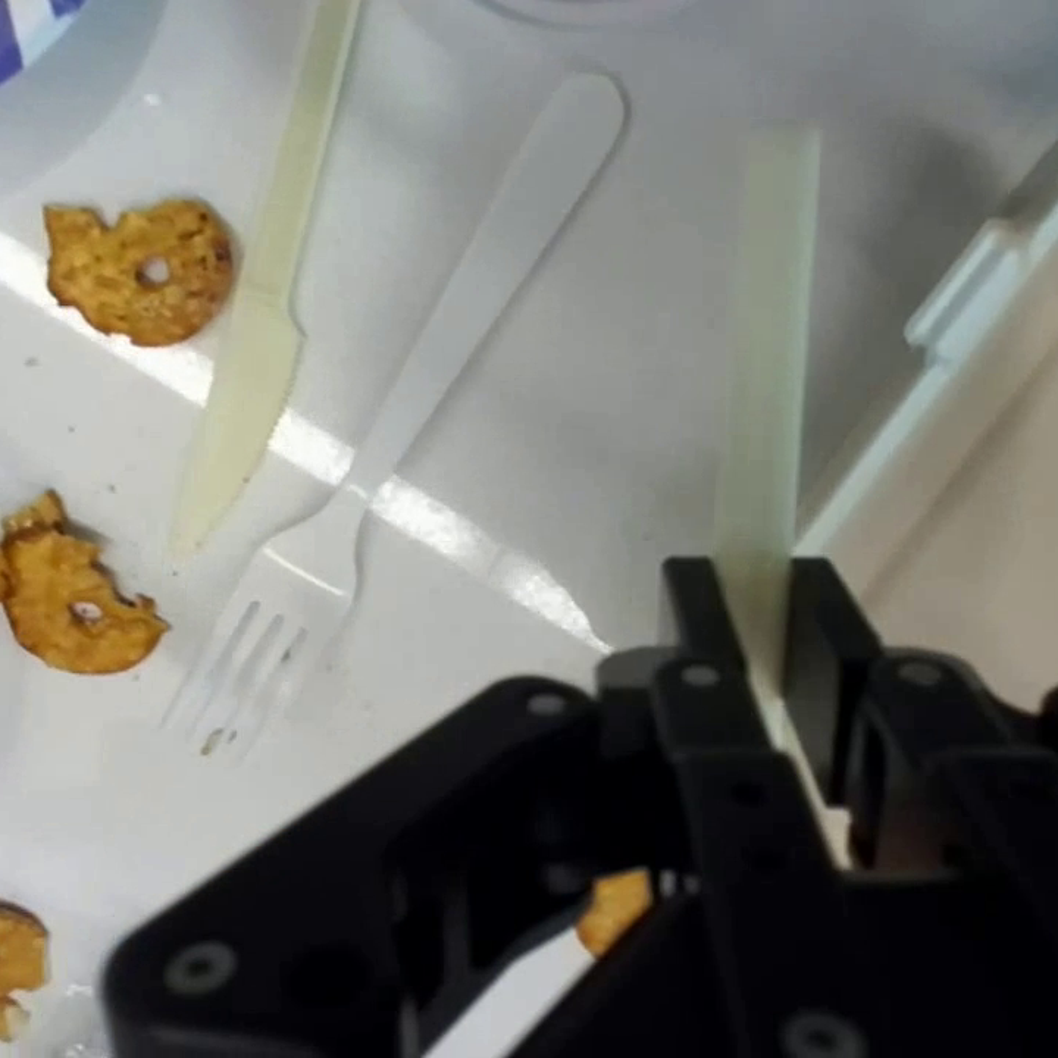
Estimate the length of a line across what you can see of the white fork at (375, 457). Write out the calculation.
Actual size ≈ 19.1 cm
Opposite edges: (203, 752), (599, 75)
Size in pixels = √((599 − 203)² + (752 − 75)²) = 784 px
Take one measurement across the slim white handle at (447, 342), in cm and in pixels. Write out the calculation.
Actual size ≈ 11.0 cm
Opposite edges: (357, 492), (609, 78)
Size in pixels = √((609 − 357)² + (492 − 78)²) = 485 px
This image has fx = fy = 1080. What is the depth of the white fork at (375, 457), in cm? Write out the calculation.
Distance from the camera = focal length × actual size / size in pixels = 1080 × 19.1 / 784 = 26.3 cm
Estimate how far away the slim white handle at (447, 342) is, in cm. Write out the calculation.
Distance from the camera = focal length × actual size / size in pixels = 1080 × 11.0 / 485 = 24.5 cm
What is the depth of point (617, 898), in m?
0.291
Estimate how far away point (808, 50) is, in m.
0.236
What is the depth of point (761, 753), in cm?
10.5
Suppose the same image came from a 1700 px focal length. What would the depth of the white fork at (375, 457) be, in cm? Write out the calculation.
Distance from the camera = focal length × actual size / size in pixels = 1700 × 19.1 / 784 = 41.4 cm
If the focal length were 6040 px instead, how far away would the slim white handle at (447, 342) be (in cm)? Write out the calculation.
Distance from the camera = focal length × actual size / size in pixels = 6040 × 11.0 / 485 = 137.0 cm
